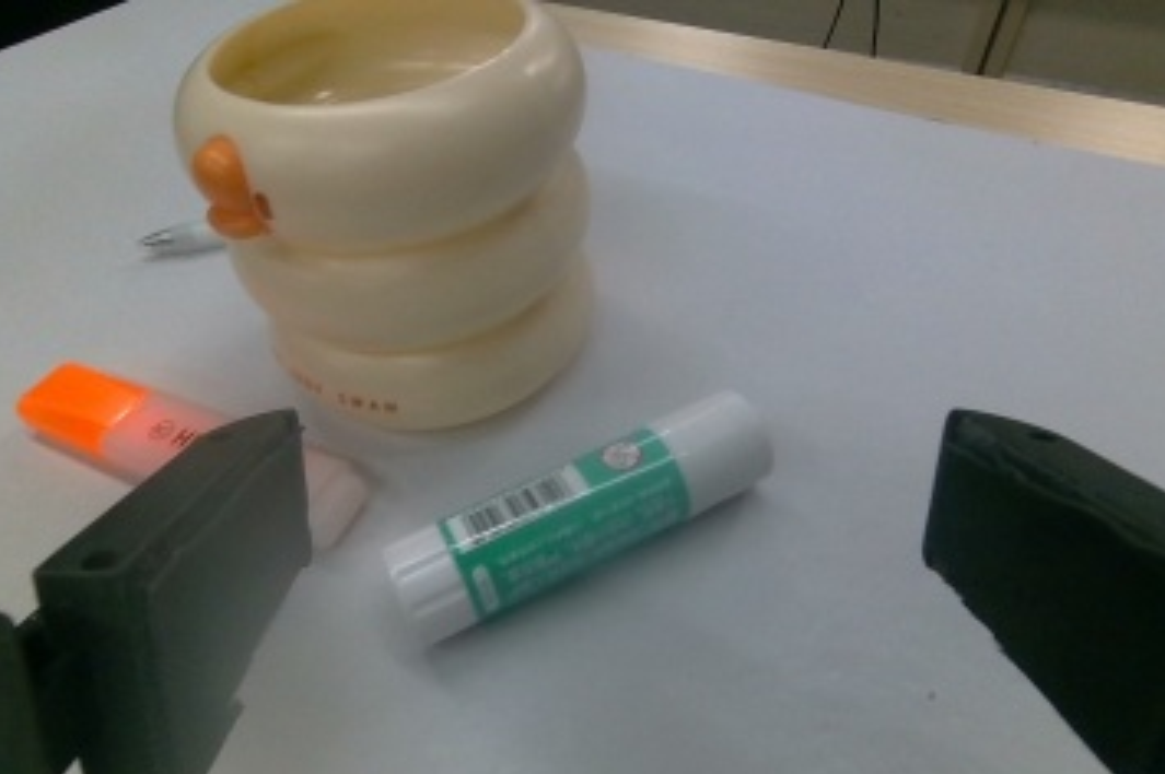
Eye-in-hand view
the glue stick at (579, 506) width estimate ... 2.3 cm
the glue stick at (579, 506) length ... 9.5 cm
